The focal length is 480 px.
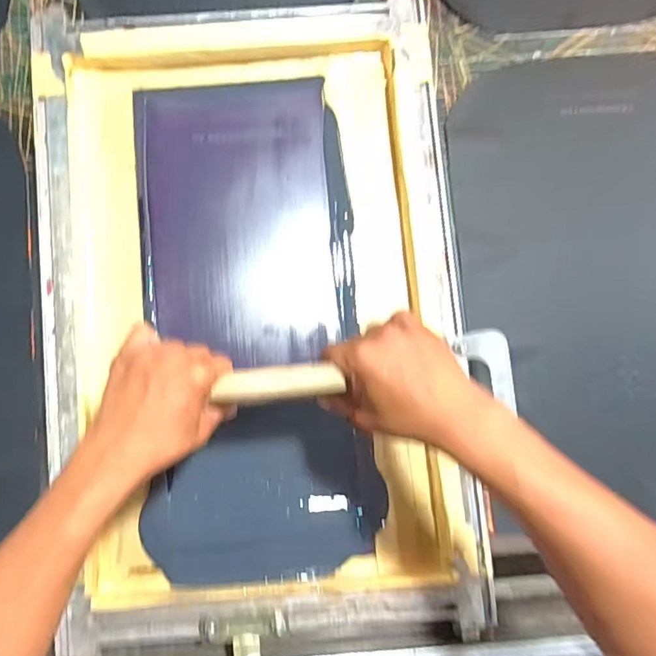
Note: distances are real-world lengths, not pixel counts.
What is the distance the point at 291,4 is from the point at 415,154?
0.716 feet

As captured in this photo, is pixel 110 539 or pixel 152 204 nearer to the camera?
pixel 110 539

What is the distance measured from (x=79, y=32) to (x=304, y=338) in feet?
1.330

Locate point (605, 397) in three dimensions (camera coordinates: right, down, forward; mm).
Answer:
(292, 79, 605)

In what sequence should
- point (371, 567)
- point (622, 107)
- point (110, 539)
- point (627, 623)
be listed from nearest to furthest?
point (627, 623)
point (110, 539)
point (371, 567)
point (622, 107)

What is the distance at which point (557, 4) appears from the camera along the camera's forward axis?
24.67 inches

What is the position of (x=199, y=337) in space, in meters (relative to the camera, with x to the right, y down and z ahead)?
(-0.141, 0.010, 0.497)

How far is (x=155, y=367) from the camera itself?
13.16 inches

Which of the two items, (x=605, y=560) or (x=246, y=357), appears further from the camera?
(x=246, y=357)

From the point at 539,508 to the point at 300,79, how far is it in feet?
1.571

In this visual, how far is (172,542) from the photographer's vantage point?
1.547ft

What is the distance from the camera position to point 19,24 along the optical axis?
49.4cm

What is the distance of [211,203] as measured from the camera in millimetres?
519

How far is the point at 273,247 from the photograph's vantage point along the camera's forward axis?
0.531 m

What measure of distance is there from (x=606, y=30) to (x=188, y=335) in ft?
1.874

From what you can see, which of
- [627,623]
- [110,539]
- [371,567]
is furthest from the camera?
[371,567]

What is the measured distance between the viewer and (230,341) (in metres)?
0.504

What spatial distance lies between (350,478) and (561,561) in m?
0.221

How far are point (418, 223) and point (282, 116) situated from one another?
193 millimetres

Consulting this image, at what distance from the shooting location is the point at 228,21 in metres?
0.516

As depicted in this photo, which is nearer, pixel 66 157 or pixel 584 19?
pixel 66 157

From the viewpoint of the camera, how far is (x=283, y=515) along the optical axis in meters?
0.491

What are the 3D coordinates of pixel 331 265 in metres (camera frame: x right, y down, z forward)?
(-0.004, -0.068, 0.538)
